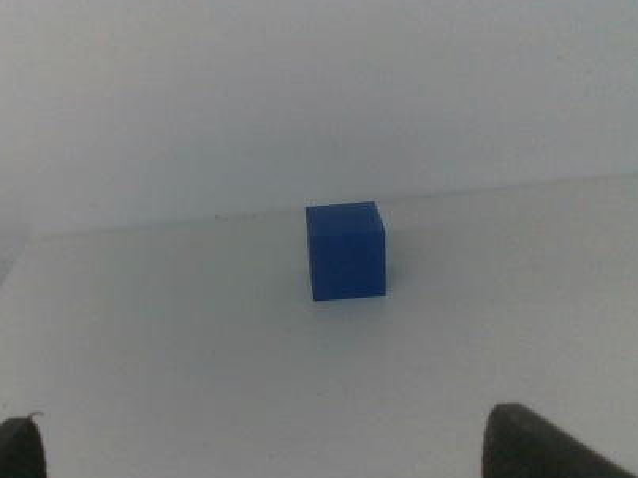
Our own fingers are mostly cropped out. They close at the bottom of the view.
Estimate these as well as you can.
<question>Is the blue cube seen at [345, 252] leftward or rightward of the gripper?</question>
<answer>right</answer>
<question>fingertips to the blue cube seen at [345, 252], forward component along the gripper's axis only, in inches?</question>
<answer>approx. 14.3 in</answer>
